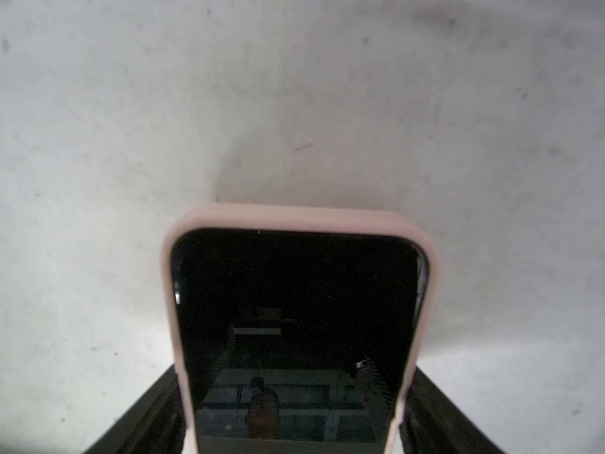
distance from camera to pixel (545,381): 98mm
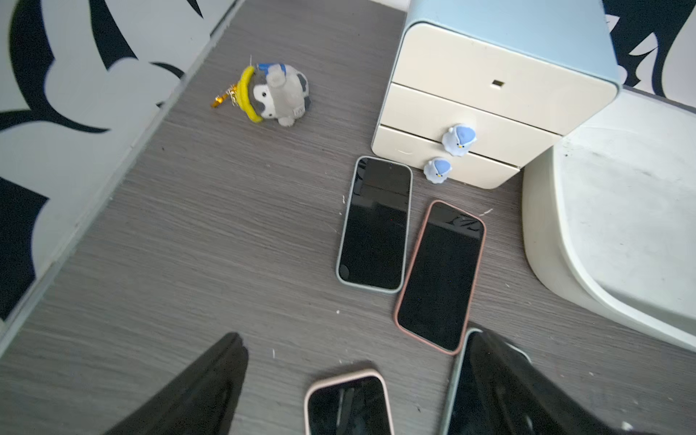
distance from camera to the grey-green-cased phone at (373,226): 283mm
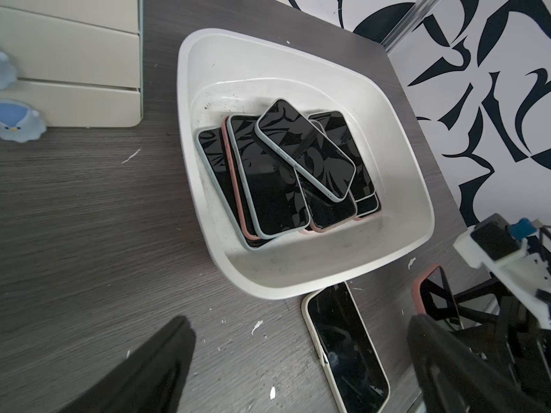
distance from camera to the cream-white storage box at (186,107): 209mm
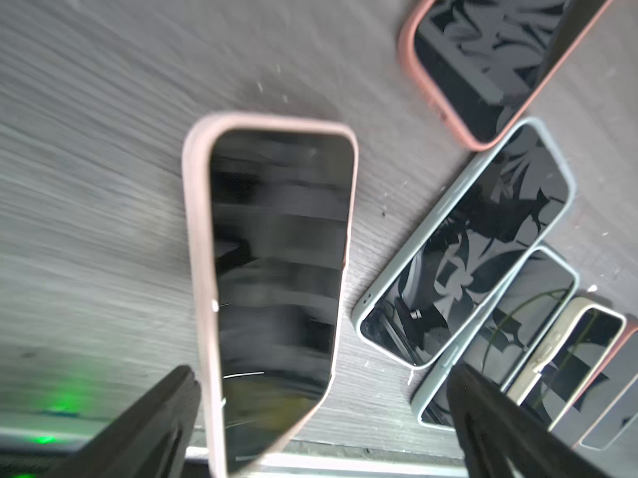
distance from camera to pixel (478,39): 124mm
